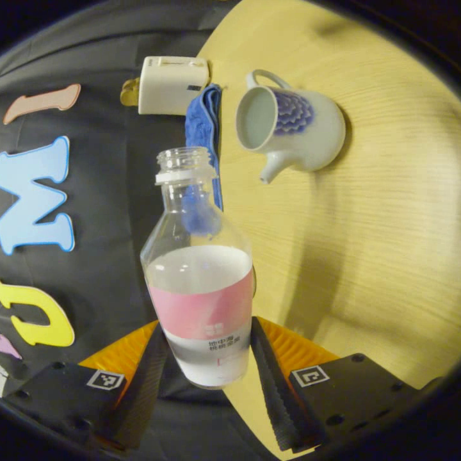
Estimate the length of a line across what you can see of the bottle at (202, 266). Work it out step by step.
Real size ≈ 5.6 cm
Edges: (146, 280), (251, 255)
Size in the image = √((251 − 146)² + (280 − 255)²) = 108 px
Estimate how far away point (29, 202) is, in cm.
46.2
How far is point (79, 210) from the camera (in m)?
0.527
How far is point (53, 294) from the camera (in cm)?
53.4
